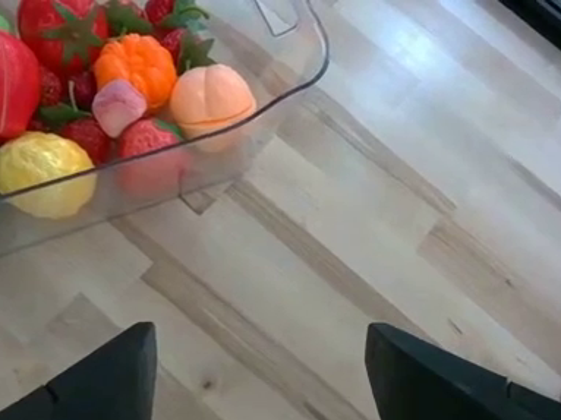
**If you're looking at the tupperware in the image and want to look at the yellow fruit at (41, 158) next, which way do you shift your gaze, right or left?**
Left

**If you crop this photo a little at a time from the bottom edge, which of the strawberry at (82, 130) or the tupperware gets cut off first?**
The strawberry

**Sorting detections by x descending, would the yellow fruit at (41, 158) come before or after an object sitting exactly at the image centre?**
After

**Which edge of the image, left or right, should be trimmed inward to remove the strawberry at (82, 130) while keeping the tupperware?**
Left

